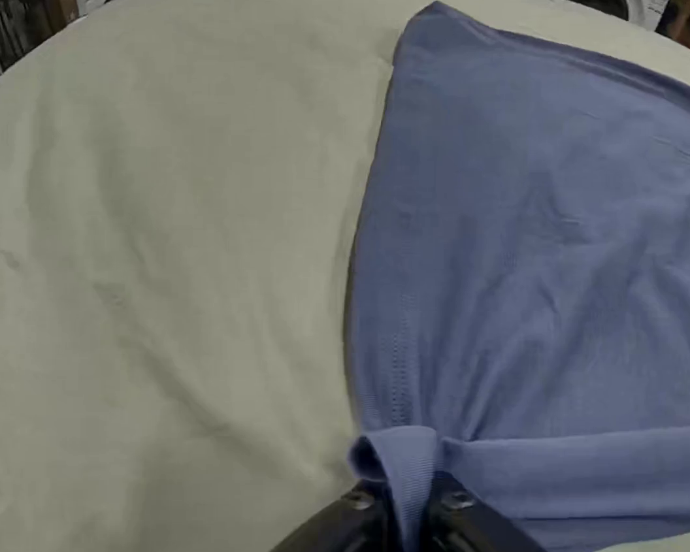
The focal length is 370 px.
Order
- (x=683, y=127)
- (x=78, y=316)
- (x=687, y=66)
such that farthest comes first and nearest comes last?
(x=687, y=66)
(x=683, y=127)
(x=78, y=316)

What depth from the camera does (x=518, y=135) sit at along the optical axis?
203 mm

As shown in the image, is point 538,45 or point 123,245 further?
point 538,45

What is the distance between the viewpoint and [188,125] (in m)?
0.22

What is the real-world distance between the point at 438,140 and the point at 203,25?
0.34 metres

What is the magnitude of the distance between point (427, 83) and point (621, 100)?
0.19 meters

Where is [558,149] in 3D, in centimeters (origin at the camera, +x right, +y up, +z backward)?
(13.0, 8.2, -19.9)

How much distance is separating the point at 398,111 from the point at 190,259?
0.491ft

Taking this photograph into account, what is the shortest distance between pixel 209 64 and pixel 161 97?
0.183 feet

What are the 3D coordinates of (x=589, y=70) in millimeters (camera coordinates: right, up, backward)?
(230, 212, -279)

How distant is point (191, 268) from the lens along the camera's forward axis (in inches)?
6.28

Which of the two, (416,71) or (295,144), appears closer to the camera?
(295,144)

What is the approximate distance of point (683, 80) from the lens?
1.219ft

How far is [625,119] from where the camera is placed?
0.23m

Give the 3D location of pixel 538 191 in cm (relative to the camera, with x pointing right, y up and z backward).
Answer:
(10.3, 4.8, -18.0)

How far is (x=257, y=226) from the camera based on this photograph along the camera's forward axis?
0.550 feet

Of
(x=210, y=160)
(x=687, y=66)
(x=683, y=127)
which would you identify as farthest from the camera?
(x=687, y=66)

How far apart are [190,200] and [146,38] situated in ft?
1.09

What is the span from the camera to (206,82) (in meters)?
0.25

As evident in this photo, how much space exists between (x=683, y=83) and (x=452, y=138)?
33.5 centimetres

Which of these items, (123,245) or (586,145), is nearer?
(123,245)

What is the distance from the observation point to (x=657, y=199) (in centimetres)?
18.0

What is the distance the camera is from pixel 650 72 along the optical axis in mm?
268
